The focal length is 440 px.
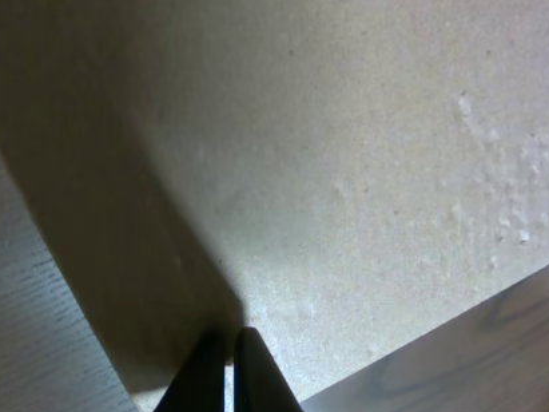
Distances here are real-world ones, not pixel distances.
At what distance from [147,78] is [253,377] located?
5.5 cm

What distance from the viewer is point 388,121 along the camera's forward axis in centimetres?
9.9

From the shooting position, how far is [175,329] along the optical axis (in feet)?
0.289

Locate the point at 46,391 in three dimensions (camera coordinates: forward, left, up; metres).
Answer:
(0.190, 0.105, -0.085)

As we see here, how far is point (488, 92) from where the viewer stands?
11.0 centimetres

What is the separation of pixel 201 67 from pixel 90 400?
18.6 centimetres

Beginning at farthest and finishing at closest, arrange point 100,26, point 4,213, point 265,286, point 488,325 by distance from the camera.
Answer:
point 488,325 → point 4,213 → point 265,286 → point 100,26

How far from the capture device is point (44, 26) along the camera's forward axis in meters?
0.071

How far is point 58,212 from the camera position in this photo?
0.249 ft

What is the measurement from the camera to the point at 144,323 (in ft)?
0.281

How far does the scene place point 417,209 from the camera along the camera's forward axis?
108 millimetres

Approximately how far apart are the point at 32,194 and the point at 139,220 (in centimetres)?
2.0

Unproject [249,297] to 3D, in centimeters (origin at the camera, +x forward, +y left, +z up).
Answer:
(9.4, 0.6, -2.0)

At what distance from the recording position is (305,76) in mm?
89

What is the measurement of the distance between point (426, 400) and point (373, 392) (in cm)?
5.3

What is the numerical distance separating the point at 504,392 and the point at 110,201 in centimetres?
37.5

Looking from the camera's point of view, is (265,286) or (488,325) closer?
(265,286)

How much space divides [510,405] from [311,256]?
0.354 m

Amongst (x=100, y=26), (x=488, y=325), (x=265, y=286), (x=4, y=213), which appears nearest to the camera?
(x=100, y=26)

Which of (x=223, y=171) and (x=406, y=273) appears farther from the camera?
(x=406, y=273)

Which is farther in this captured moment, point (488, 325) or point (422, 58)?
point (488, 325)

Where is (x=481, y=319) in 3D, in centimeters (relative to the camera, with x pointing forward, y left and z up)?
(30.9, -13.8, -7.6)

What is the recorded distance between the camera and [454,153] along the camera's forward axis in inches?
4.29
